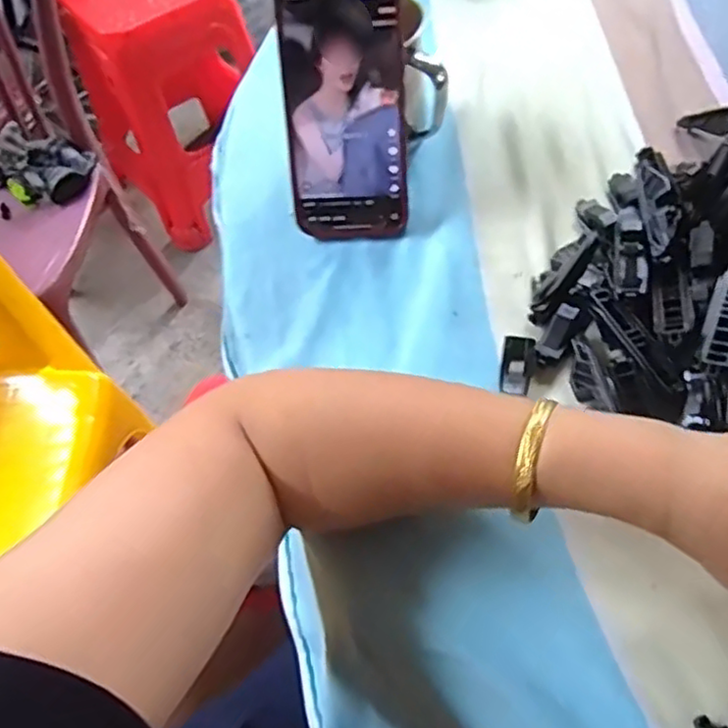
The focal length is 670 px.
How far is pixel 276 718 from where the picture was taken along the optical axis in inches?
20.67

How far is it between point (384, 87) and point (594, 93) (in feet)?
0.64

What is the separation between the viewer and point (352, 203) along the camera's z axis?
445 mm

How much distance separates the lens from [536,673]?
286mm

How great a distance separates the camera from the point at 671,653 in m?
0.29

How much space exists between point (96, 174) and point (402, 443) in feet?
3.49

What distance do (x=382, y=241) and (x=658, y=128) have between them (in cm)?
23.8

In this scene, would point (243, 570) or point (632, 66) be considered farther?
point (632, 66)

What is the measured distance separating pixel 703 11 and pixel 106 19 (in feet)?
3.88

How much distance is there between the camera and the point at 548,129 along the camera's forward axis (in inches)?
19.29

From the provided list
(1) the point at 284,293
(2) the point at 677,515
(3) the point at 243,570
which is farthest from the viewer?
(1) the point at 284,293

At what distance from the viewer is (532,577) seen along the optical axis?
295mm

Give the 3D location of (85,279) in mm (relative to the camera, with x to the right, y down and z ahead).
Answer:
(-672, -209, 1676)

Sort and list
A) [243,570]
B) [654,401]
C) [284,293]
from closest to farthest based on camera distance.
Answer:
[243,570] < [654,401] < [284,293]

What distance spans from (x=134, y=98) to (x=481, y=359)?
134.1cm

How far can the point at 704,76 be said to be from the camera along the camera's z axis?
1.674ft

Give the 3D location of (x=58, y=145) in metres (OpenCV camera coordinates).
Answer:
(-0.509, -0.367, 1.150)

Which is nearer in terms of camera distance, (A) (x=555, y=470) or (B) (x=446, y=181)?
(A) (x=555, y=470)

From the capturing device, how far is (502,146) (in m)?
0.49

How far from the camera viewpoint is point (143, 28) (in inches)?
51.80

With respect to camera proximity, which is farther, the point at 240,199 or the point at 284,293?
the point at 240,199

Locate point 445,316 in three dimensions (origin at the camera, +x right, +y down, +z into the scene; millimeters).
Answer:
(51, -29, 405)

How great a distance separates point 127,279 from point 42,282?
64.9 cm
